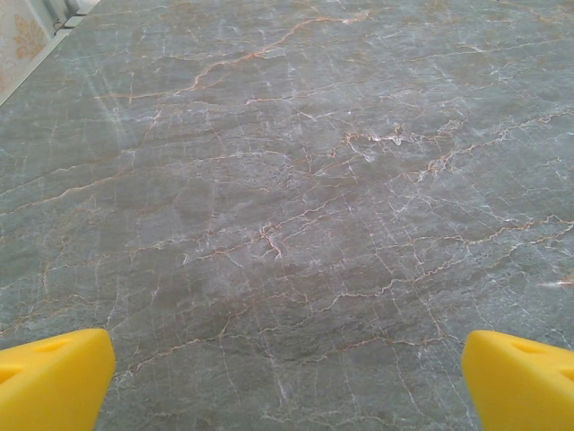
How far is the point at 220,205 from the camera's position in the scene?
0.204 metres

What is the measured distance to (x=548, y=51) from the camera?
28.3cm

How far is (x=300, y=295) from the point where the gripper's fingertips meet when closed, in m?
0.076

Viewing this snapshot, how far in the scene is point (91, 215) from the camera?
0.204 metres

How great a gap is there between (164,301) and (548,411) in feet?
0.491

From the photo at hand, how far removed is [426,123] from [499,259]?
10.5cm

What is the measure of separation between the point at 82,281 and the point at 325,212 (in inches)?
5.21

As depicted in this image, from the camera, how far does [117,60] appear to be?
12.06 inches

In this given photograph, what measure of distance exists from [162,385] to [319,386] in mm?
66

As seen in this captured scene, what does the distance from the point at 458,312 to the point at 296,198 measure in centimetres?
10.1

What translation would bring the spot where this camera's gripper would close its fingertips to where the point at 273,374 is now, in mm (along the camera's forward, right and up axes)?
(55, -5, -32)

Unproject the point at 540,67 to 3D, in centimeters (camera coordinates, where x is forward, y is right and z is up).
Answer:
(27.0, 19.9, 11.5)

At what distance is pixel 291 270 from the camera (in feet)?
0.581

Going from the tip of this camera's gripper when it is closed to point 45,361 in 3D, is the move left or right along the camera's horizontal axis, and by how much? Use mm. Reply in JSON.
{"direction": "left", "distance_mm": 50}

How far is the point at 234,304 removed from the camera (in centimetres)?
16.7

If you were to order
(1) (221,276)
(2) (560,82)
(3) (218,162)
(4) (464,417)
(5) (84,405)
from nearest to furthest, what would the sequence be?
(5) (84,405) < (4) (464,417) < (1) (221,276) < (3) (218,162) < (2) (560,82)

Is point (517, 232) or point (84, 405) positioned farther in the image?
point (517, 232)

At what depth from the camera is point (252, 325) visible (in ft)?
0.530

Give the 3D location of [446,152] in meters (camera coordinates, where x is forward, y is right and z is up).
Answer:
(0.221, 0.103, 0.040)

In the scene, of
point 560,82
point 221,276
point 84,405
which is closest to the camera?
point 84,405

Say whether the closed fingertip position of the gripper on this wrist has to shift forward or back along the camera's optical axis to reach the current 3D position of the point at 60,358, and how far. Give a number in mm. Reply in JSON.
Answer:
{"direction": "back", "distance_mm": 19}

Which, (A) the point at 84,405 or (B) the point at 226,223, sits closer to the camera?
(A) the point at 84,405

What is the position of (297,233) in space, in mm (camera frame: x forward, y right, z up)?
(190, 8, -9)

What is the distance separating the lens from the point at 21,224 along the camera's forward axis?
0.202 m

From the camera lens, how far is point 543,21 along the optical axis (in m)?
0.312

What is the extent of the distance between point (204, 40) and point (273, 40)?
0.064 meters
